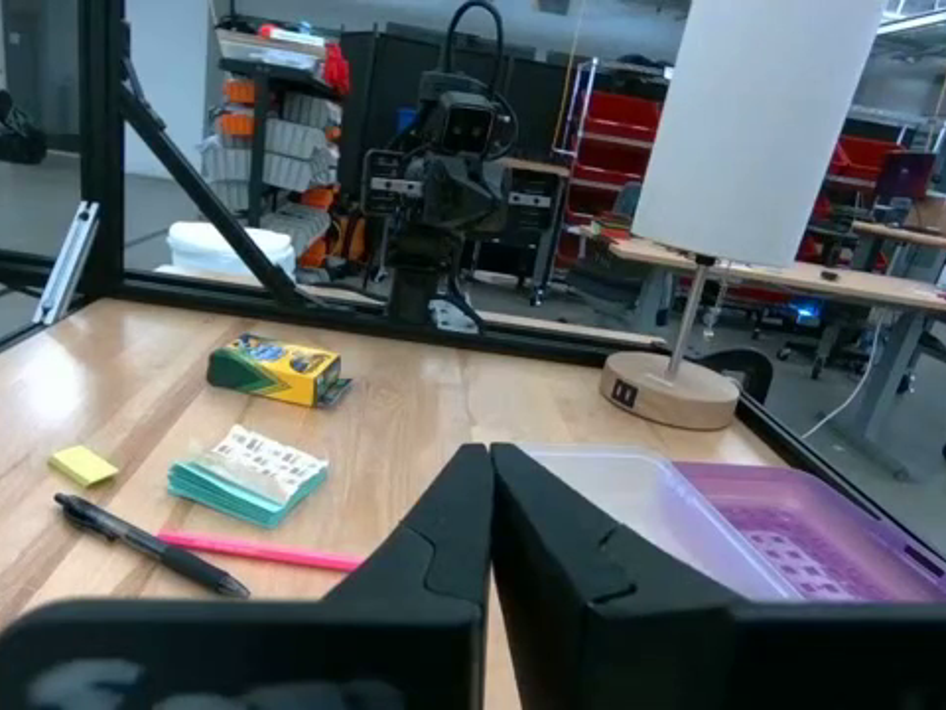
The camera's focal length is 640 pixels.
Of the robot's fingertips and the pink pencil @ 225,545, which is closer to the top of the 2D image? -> the robot's fingertips
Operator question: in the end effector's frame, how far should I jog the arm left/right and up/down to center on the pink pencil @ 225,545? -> 12.3 cm to the left / 16.9 cm down
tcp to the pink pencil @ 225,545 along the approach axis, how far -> 20.5 cm
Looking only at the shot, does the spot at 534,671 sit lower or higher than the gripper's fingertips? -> lower
